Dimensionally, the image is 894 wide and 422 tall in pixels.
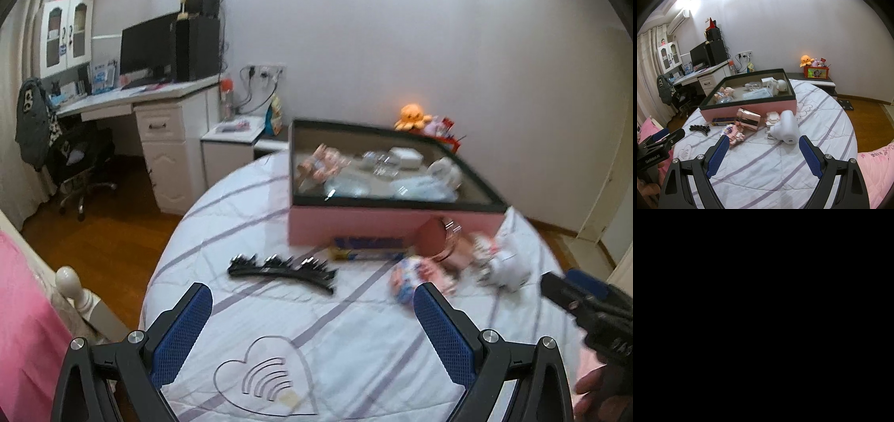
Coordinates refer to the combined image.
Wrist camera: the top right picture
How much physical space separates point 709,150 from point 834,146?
8.55 inches

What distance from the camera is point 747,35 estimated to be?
44.01 inches

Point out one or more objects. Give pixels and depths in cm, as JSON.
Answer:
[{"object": "bed", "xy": [765, 169], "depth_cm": 15.7}]

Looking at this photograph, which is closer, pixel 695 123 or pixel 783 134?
pixel 783 134

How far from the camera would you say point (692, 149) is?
0.201 metres

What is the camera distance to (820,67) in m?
1.006

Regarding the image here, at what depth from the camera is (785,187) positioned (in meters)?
0.122

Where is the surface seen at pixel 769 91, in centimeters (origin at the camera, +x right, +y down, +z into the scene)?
(2.1, -6.3, 31.7)

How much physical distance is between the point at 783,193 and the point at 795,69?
1.466m

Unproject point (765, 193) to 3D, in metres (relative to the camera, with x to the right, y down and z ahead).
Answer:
(0.003, 0.136, 0.119)

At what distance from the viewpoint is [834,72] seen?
3.742ft

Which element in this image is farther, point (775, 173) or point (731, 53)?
point (731, 53)

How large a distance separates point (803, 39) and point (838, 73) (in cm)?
73.3

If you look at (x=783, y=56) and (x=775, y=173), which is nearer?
(x=775, y=173)

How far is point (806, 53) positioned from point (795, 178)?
143.9 centimetres

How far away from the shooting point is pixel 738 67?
1.479 meters

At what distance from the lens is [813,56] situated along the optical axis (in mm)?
1110

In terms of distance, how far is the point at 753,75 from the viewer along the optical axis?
423 mm
